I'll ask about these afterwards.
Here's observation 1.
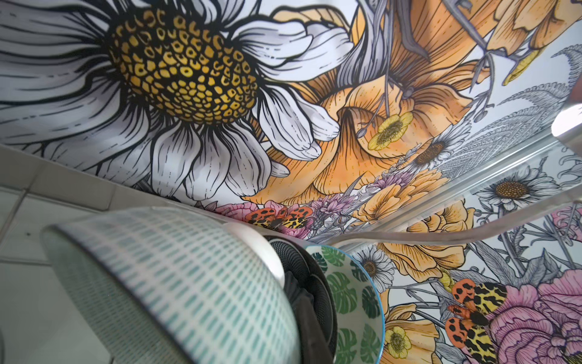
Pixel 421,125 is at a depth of 301 mm.
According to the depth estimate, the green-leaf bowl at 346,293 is 228 mm from the camera.
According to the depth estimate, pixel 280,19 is 150 mm from the camera.
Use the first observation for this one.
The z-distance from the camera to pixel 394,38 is 188 mm.
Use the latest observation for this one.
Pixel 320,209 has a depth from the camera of 415 mm.
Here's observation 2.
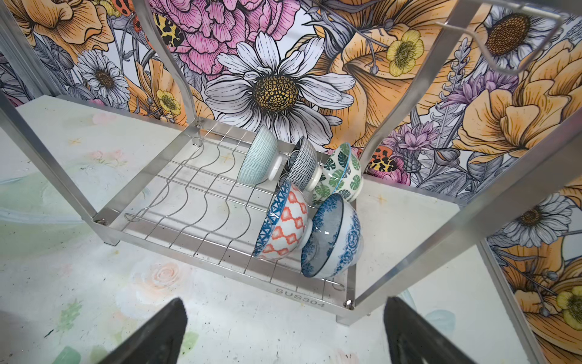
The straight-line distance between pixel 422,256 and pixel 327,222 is 184 mm.
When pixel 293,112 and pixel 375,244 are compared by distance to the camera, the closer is pixel 375,244.
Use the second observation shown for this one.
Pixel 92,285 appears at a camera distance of 286 mm.
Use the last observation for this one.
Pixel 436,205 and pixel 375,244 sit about 226 mm from each other.
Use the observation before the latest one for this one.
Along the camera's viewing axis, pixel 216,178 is 257 mm out.
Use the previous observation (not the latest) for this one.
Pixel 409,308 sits 508 mm from the camera.
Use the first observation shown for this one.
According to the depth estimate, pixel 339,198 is 401 mm from the camera.
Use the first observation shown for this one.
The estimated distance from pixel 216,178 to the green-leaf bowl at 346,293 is 199 mm.
